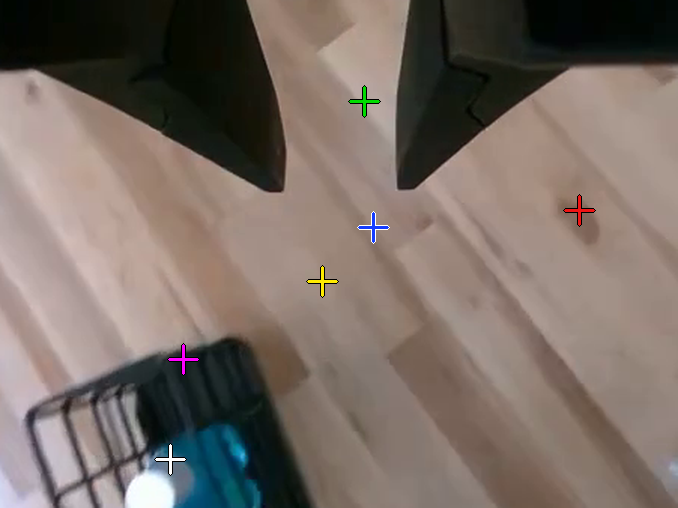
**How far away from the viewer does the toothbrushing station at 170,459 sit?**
I'd say 23 centimetres.

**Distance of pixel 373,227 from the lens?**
Around 32 centimetres.

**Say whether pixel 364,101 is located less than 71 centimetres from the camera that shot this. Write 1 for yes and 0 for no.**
1

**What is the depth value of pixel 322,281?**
32 centimetres or so.

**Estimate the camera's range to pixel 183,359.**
Around 31 centimetres.

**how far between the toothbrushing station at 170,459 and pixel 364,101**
It comes to 24 centimetres.

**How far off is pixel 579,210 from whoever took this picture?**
About 30 centimetres.

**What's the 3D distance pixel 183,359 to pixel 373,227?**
14 centimetres or so.

